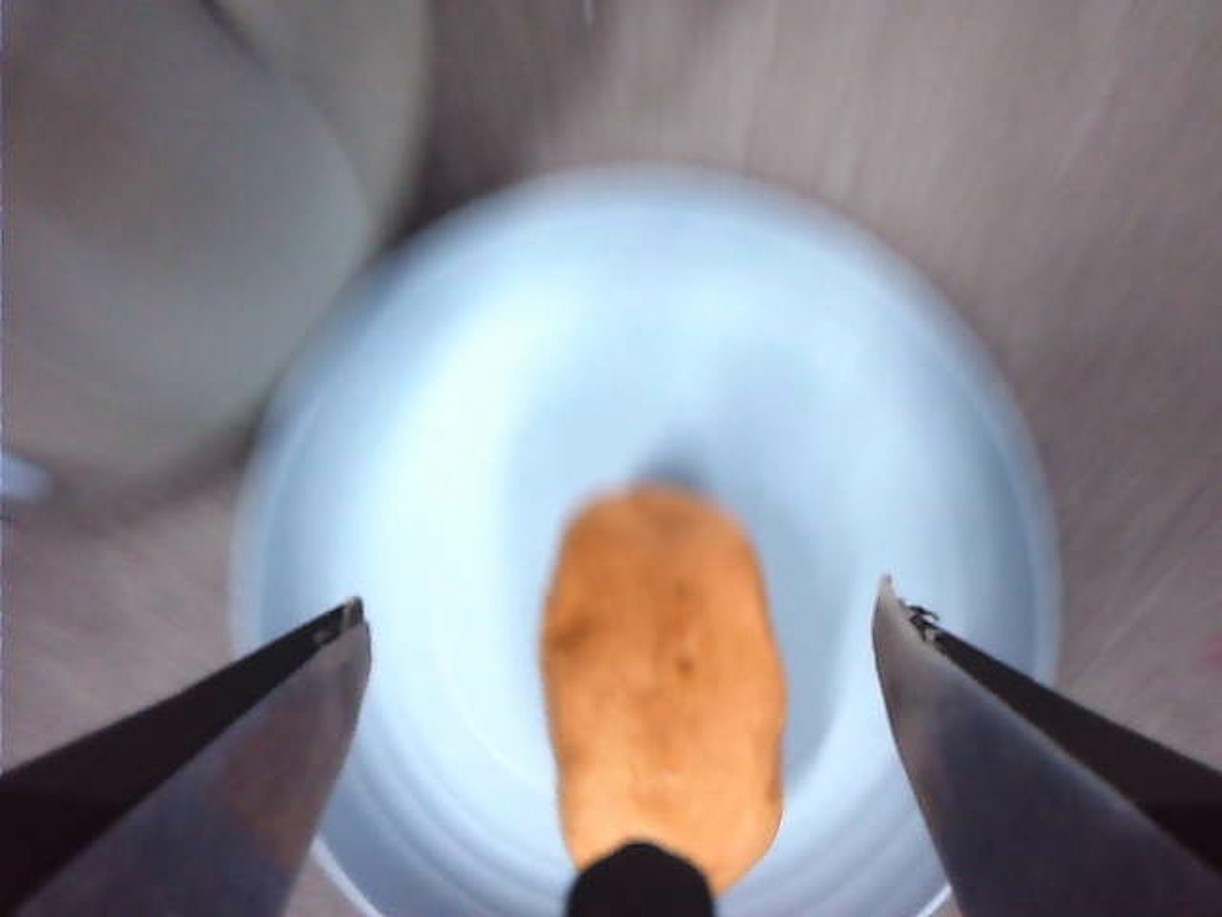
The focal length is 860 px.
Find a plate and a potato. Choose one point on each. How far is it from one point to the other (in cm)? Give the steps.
Plate: at (480, 480), depth ≈ 23.6 cm
Potato: at (663, 690), depth ≈ 17.5 cm
Offset in the image plane ≈ 6.3 cm
Depth offset = 23.6 − 17.5 = 6.1 cm
Distance = √(offset in the image plane² + depth offset²) = √(6.3² + 6.1²) = 8.8 cm
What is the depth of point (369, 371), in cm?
22.9
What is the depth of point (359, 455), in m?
0.233
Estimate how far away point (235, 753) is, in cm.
9.2
